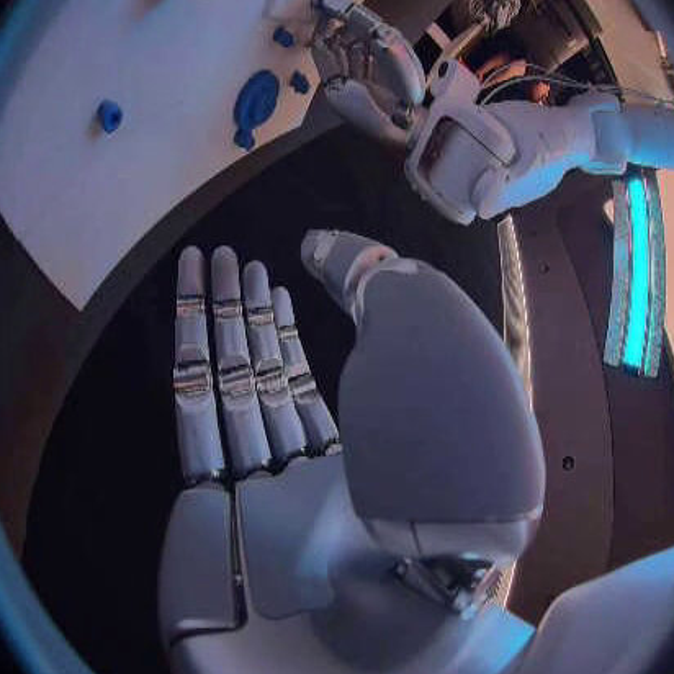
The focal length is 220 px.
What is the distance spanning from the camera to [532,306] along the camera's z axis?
1293 mm

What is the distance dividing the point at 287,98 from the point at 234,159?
3.93 inches

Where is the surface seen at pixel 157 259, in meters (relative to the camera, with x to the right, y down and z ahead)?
(-0.240, -0.080, 0.231)

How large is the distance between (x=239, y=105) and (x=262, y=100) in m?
0.026

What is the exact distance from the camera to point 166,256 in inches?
9.50

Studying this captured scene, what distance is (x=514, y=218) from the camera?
1.808 metres

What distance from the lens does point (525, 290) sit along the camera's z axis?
1399mm

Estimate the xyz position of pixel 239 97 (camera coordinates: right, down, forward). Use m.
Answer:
(-0.102, -0.193, 0.160)

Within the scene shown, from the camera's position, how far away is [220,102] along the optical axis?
0.477 feet

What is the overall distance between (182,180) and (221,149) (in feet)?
0.185

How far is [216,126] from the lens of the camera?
0.549 feet

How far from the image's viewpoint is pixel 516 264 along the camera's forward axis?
5.217ft

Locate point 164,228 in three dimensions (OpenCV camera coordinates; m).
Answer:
(-0.216, -0.105, 0.213)

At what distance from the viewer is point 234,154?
0.231 metres

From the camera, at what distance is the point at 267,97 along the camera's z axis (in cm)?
17.7
